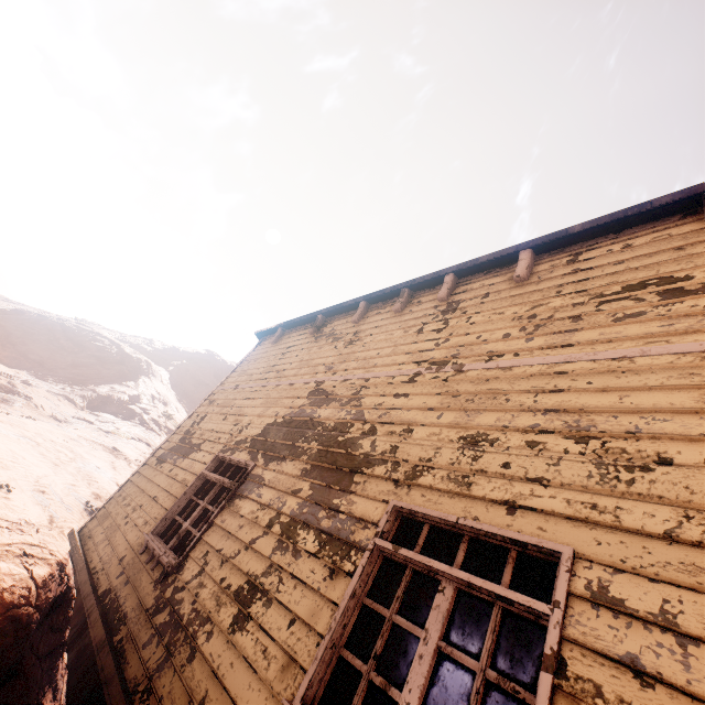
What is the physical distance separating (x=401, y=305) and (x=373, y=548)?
4.09 meters

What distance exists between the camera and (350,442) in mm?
4090

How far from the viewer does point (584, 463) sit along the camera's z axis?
2381 millimetres

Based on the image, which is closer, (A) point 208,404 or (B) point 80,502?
(A) point 208,404

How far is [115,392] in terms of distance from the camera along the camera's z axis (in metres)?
26.3

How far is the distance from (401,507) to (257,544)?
5.74ft

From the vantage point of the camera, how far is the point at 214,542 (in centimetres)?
418

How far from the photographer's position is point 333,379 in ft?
18.4

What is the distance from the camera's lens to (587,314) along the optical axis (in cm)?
343

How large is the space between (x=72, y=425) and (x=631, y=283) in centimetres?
2432

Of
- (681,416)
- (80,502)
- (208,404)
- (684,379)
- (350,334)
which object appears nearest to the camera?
(681,416)

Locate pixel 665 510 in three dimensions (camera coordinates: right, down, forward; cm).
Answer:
(173, 87, 195)

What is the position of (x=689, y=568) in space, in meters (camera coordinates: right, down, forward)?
(1.64, 1.06, 1.72)

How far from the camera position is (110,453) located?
17281 millimetres

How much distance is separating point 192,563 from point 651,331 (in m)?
5.22

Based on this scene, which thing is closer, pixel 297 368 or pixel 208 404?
pixel 297 368

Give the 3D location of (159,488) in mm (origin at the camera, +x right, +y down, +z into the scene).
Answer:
(-3548, 2497, 6469)

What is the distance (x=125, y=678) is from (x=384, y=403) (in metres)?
3.68

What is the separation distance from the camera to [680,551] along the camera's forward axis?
179 centimetres

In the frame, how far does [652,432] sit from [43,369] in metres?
35.6

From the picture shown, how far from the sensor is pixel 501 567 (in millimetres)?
2369

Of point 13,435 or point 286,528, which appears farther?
point 13,435

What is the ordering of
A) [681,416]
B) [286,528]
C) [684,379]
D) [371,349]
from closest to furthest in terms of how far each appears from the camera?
[681,416] < [684,379] < [286,528] < [371,349]
